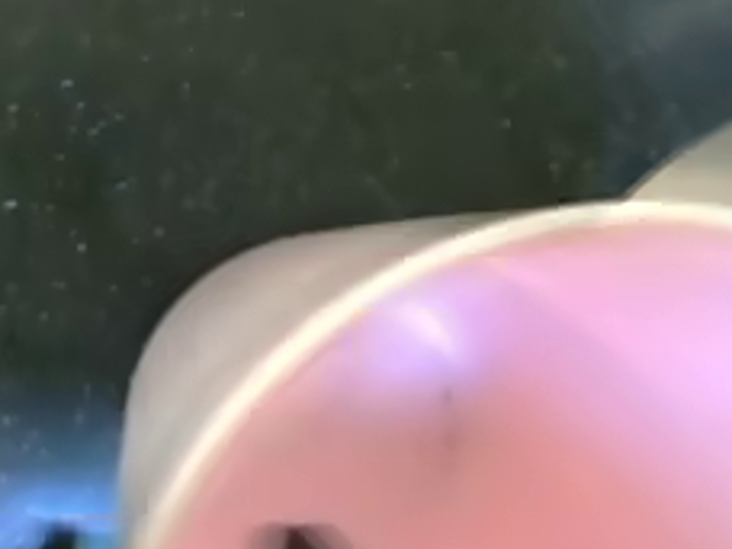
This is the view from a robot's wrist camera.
Relative to the camera, the spot at (91, 367) sits at a depth of 16 cm.
The camera is separated from the spot at (444, 508) by 17 cm.
From where the picture was taken, the spot at (223, 296) is about 16 cm away.
The distance from the camera to the spot at (117, 418) comes out to 16 cm.
